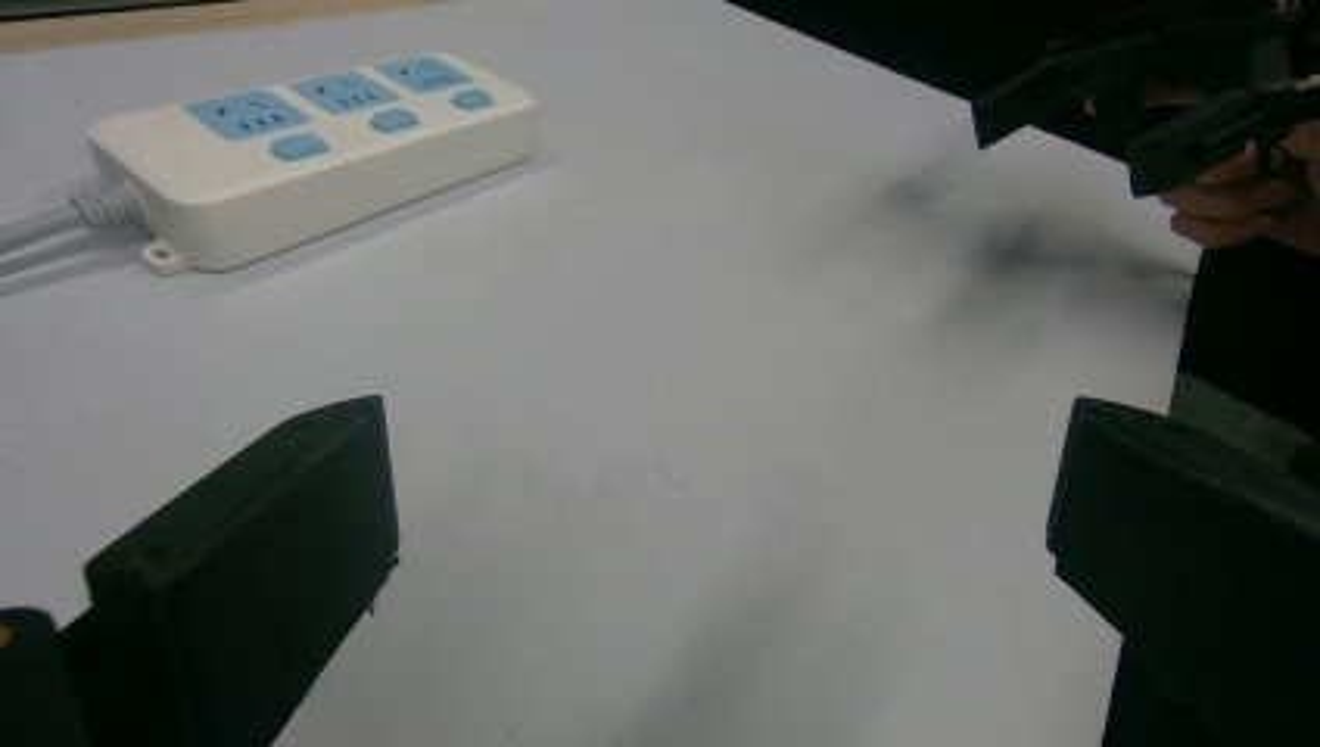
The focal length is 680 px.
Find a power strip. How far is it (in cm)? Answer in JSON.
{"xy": [259, 166], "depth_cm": 23.8}
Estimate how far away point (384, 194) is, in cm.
27.3
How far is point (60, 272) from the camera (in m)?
0.225
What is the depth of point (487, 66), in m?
0.406
